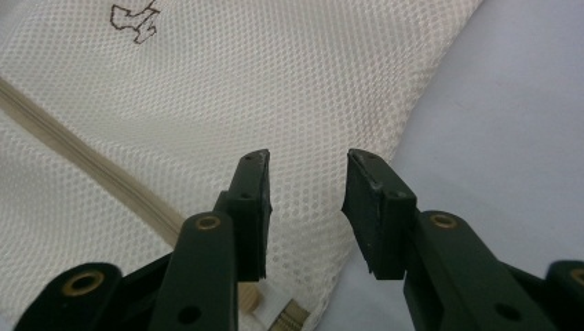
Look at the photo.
From the camera, how far is point <339, 128>? [inches] Return JSON.
Answer:
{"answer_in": 5.7}
What's the camera depth reading for point <568, 157>? [inches] Return JSON.
Answer:
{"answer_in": 5.1}
How far into the scene is point <427, 232>, counting from the camera? [inches] Return JSON.
Answer:
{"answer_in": 2.6}
What's the depth to point <241, 153>? [inches] Return JSON.
Answer:
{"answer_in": 5.9}
Which is further off, point <311, 279> or point <150, 33>? Return JSON.
Answer:
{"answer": "point <150, 33>"}
